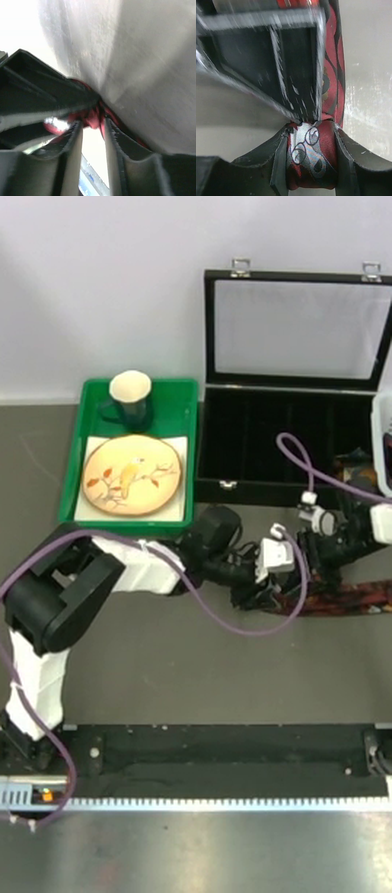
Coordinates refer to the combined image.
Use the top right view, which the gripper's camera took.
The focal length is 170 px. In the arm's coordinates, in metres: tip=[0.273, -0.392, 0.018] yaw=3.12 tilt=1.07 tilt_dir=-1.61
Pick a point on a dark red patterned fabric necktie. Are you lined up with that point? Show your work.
Dark red patterned fabric necktie: at (313, 162)
Spot straight below the gripper: (312, 127)
Error right in the image ≈ 0.000 m
Error up in the image ≈ -0.025 m
Image right, in the arm's axes = (cos(yaw), sin(yaw)) = (cos(3.12), sin(3.12)) = (-1.000, 0.022)
Image up, in the arm's axes = (-sin(yaw), cos(yaw)) = (-0.022, -1.000)
Move = error right × image right + error up × image up = 0.000 × (-1.000, 0.022) + (-0.025) × (-0.022, -1.000) = (0.001, 0.025) m
New position = tip + move = (0.273, -0.392) + (0.001, 0.025) = (0.274, -0.367) m
Length of the move = √(0.001² + 0.025²) = 0.025 m
Lined up (within 0.02 m)? 0.025 ≥ 0.02, so no
